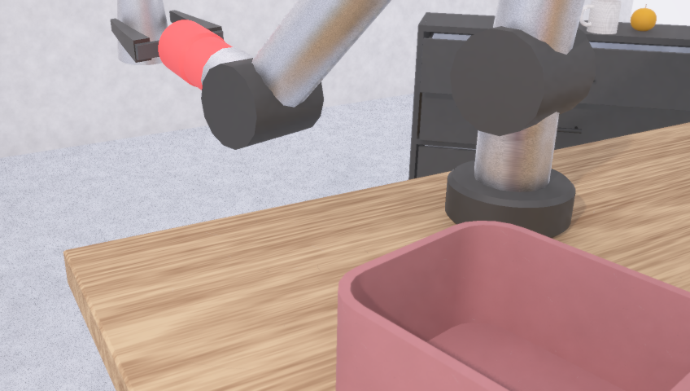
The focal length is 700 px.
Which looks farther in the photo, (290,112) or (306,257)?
(290,112)

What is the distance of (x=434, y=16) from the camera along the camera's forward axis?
197.3 centimetres

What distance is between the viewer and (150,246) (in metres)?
0.53

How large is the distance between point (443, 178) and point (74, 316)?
5.183 ft

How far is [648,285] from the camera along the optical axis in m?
0.35

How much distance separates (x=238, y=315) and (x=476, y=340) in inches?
5.79

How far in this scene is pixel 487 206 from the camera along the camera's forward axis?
1.765 ft

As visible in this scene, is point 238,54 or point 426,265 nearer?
point 426,265

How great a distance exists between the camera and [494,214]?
0.54 m

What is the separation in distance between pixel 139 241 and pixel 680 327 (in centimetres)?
37.2

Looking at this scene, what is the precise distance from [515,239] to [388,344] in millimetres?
132

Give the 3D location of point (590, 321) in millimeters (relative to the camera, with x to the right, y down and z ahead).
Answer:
(133, 68, 382)

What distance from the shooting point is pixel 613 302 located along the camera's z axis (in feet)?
1.21

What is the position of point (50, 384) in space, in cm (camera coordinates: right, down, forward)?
(-70.5, 45.2, 168.1)

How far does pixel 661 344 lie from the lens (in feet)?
1.16

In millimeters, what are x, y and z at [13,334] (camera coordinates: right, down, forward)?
(-881, 369, 1870)

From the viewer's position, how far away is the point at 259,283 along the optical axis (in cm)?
47.8

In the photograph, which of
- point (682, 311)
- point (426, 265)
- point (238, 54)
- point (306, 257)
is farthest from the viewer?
point (238, 54)

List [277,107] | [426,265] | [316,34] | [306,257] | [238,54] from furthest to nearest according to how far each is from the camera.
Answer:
[238,54]
[277,107]
[316,34]
[306,257]
[426,265]

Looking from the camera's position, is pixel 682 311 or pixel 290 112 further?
pixel 290 112

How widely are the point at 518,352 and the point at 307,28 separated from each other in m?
0.32

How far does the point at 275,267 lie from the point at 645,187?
0.37 m

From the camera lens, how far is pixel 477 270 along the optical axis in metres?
0.42
